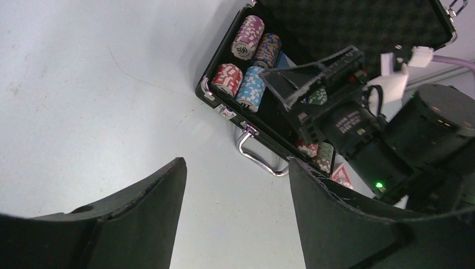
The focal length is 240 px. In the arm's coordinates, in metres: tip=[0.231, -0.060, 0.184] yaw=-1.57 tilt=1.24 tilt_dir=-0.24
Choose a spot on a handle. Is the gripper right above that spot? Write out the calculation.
Handle: at (250, 131)
Spot straight below the gripper: (151, 183)
Error right in the image ≈ 0.127 m
Error up in the image ≈ 0.079 m
Image right, in the arm's axes = (cos(yaw), sin(yaw)) = (cos(-1.57), sin(-1.57)) = (0.001, -1.000)
Image up, in the arm's axes = (-sin(yaw), cos(yaw)) = (1.000, 0.001)
Move = error right × image right + error up × image up = 0.127 × (0.001, -1.000) + 0.079 × (1.000, 0.001) = (0.079, -0.127) m
New position = tip + move = (0.231, -0.060) + (0.079, -0.127) = (0.310, -0.187) m
Length of the move = √(0.079² + (-0.127)²) = 0.150 m
Lined up (within 0.02 m)? 0.150 ≥ 0.02, so no
